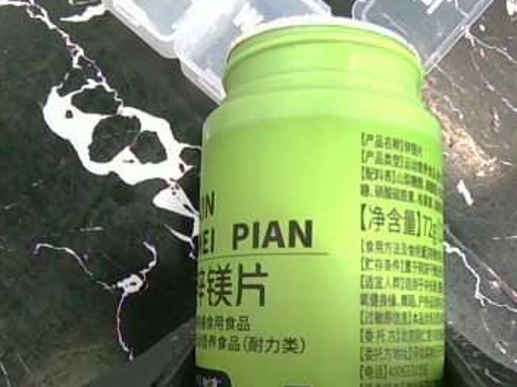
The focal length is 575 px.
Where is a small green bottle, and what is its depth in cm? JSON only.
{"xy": [317, 292], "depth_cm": 9.3}
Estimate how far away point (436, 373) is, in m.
0.11
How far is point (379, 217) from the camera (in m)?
0.10
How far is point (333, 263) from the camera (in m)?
0.09
